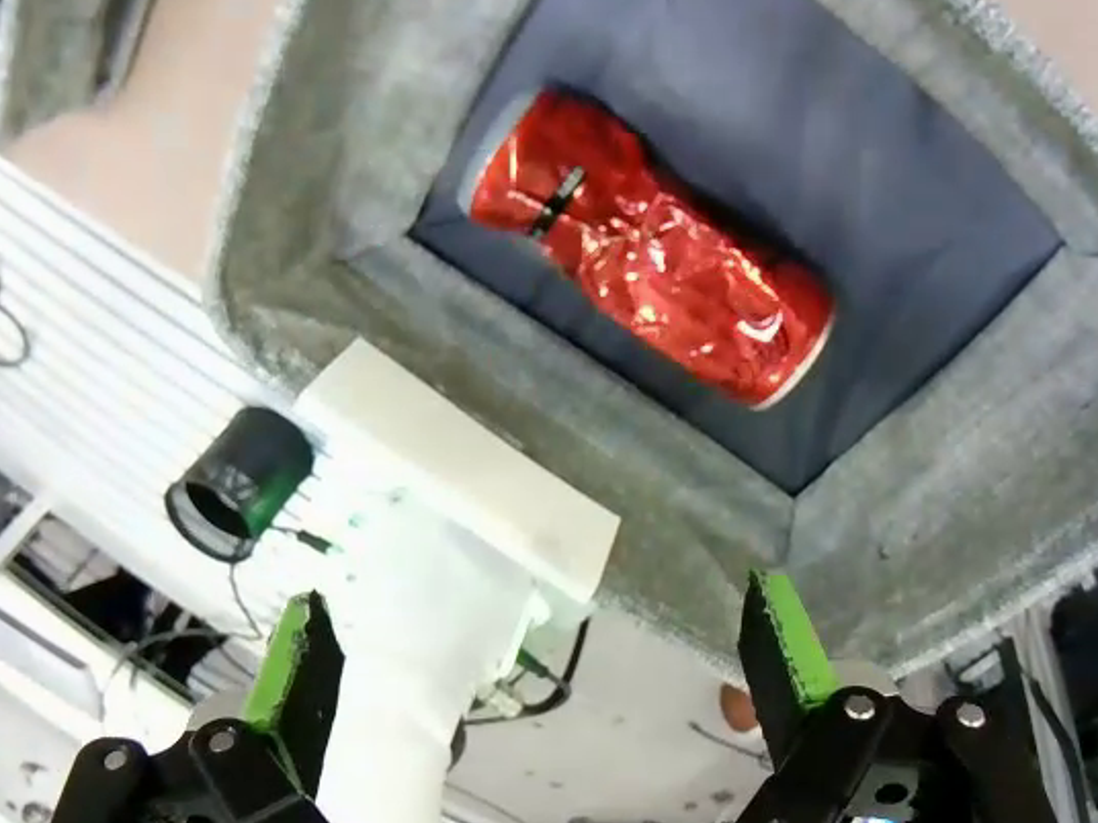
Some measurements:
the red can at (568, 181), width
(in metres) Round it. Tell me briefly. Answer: Width-wise, the red can at (568, 181) comes in at 0.05 metres.
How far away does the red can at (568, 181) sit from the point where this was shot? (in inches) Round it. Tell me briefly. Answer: The depth of the red can at (568, 181) is 9 inches.
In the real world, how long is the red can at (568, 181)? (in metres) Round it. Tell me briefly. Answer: Tip to tip, the red can at (568, 181) measures about 0.12 metres.
